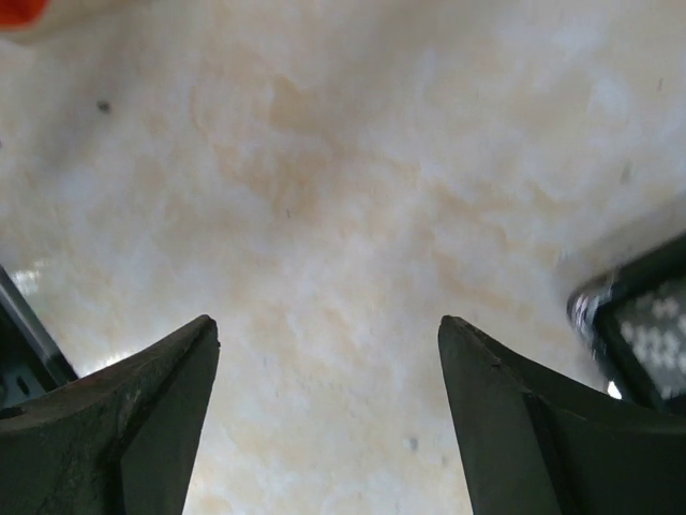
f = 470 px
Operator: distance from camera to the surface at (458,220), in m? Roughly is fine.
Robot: The camera is 0.24 m from the surface at (458,220).
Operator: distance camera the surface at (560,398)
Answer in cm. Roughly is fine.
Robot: It's 8 cm away.
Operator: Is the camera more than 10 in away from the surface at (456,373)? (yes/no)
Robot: no
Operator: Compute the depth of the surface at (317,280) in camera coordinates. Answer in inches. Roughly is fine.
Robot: About 11 in from the camera.
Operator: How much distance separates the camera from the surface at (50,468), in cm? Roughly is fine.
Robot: Maybe 6 cm.
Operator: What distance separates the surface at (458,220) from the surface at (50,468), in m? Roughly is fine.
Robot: Approximately 0.21 m.
